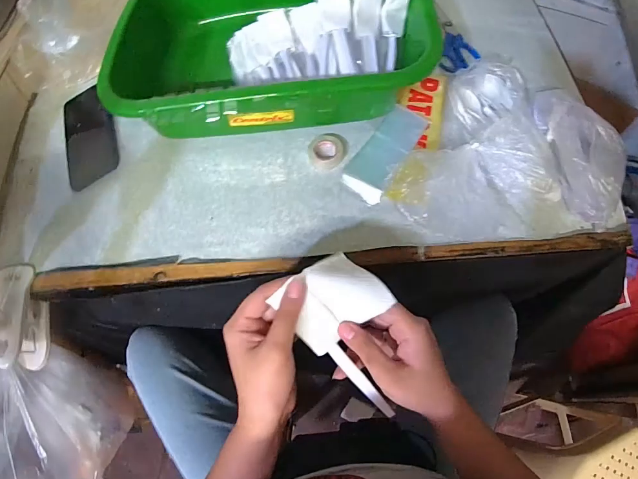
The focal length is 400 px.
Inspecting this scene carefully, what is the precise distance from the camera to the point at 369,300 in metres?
0.341

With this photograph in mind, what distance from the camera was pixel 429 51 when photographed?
1.228 feet

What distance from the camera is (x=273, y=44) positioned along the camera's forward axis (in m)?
0.451

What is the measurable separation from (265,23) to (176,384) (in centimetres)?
49.7

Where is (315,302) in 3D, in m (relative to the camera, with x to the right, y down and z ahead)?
(-0.004, 0.054, 0.340)

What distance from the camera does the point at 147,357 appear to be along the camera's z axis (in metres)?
0.543

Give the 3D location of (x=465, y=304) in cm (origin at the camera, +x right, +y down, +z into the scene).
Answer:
(22.1, 9.9, 56.7)

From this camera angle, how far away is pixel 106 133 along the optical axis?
502 millimetres

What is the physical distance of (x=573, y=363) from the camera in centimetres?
104.8

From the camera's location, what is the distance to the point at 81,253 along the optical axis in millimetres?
441

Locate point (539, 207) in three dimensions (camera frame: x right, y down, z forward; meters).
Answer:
(0.278, -0.045, 0.448)

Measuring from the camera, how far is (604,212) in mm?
401

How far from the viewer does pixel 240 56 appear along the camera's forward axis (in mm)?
473

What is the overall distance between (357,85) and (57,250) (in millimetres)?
419

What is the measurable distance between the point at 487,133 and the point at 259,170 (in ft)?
0.902

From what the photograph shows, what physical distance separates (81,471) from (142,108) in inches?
22.14
